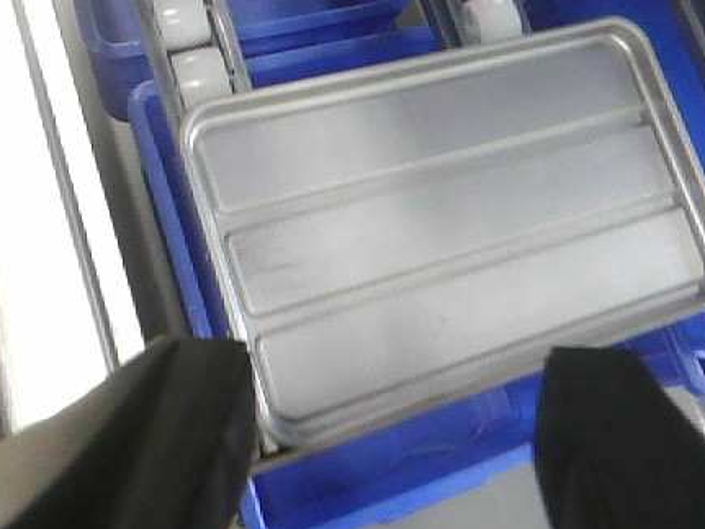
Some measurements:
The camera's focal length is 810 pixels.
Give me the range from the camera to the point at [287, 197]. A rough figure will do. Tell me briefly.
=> The point at [287, 197] lies at roughly 32 centimeters from the camera.
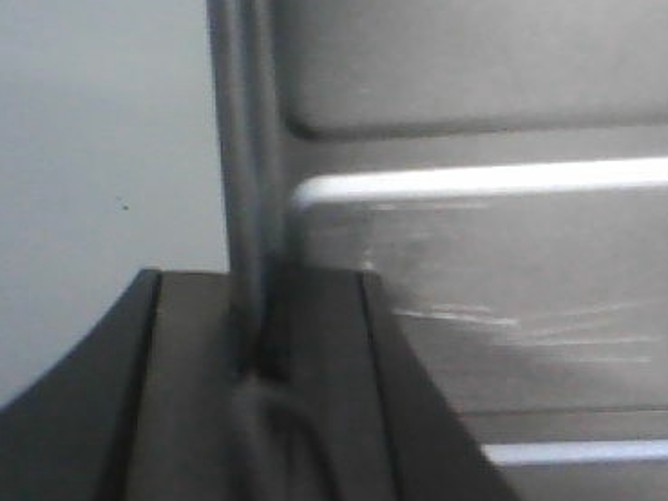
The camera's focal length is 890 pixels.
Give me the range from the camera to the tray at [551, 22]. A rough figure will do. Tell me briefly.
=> The tray at [551, 22] lies at roughly 11 centimeters from the camera.
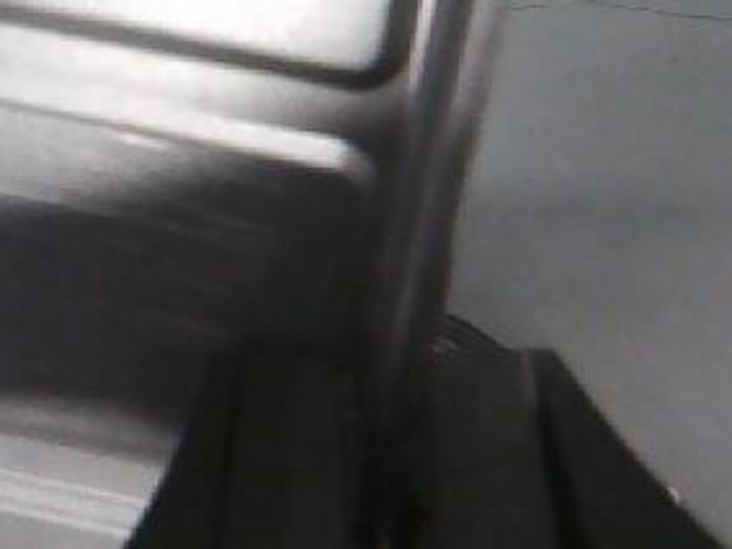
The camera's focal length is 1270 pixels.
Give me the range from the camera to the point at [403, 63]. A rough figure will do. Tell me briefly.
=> The point at [403, 63] lies at roughly 12 centimeters from the camera.
